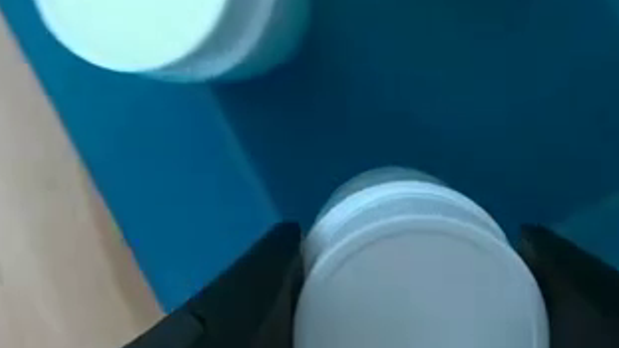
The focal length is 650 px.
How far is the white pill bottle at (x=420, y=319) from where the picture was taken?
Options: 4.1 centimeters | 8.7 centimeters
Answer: 8.7 centimeters
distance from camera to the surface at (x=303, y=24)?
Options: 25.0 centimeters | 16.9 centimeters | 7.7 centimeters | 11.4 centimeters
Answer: 16.9 centimeters
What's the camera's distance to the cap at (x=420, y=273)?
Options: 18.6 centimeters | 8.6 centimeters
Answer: 8.6 centimeters
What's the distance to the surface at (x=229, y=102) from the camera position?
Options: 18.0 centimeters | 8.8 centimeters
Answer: 18.0 centimeters
